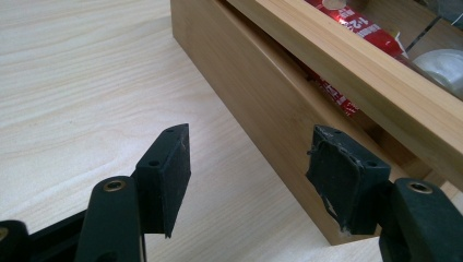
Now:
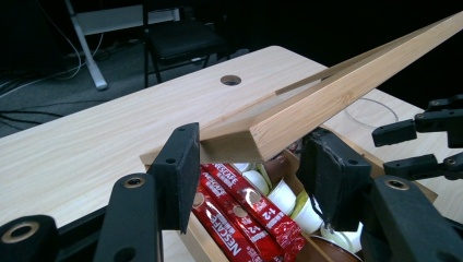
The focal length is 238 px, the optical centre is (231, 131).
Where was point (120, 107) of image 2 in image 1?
out of view
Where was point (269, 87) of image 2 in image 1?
out of view
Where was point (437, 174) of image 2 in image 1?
moved
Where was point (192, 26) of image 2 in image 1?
out of view
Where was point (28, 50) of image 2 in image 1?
out of view
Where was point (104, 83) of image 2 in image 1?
out of view
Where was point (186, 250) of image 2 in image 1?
[212, 92]
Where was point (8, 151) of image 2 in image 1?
out of view
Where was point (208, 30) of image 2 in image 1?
out of view
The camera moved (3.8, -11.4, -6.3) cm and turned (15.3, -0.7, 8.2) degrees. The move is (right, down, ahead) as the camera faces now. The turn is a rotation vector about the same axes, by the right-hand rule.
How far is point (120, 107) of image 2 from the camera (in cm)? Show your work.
In image 1: out of view, so can't triangulate
Estimated depth ≈ 47.0 cm
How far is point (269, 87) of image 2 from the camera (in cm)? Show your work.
In image 1: out of view, so can't triangulate
Estimated depth ≈ 54.0 cm
